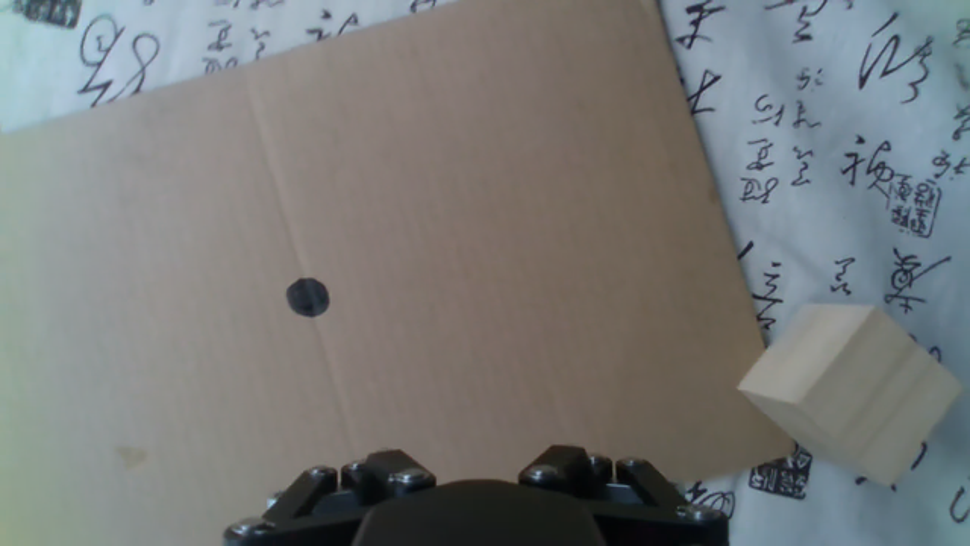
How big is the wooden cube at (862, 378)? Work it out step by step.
Actual size ≈ 7.5 cm
Endpoints: (805, 446), (904, 329)
Apparent size = sqrt((904 - 805)^2 + (446 - 329)^2) = 153 px
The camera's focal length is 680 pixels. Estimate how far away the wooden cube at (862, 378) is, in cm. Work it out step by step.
Distance from the camera = focal length * actual size / apparent size = 680 * 7.5 / 153 = 33.3 cm
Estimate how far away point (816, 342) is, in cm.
33.5
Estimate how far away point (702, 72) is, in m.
0.381
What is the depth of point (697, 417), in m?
0.367
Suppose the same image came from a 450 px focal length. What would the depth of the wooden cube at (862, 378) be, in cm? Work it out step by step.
Distance from the camera = focal length * actual size / apparent size = 450 * 7.5 / 153 = 22.1 cm
